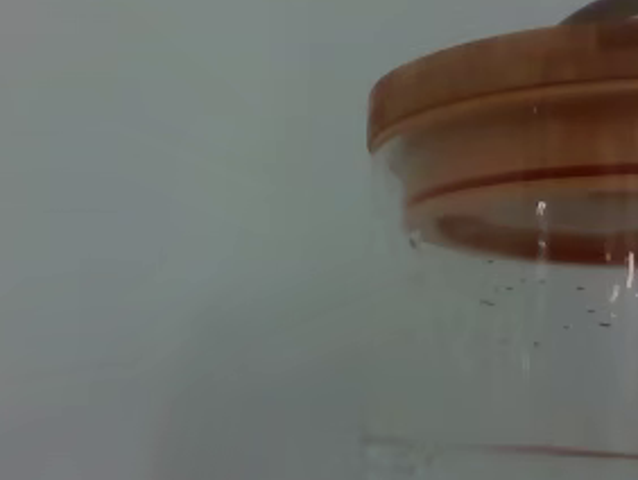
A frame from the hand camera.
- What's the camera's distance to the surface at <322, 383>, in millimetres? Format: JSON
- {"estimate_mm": 458}
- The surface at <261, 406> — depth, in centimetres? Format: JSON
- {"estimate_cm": 45.2}
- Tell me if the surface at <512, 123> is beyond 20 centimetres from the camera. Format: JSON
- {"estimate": true}
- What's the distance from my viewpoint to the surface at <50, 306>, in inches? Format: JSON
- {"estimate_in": 17.5}
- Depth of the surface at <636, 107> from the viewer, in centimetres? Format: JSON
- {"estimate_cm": 29.7}
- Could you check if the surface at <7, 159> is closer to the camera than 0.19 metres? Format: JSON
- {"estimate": false}
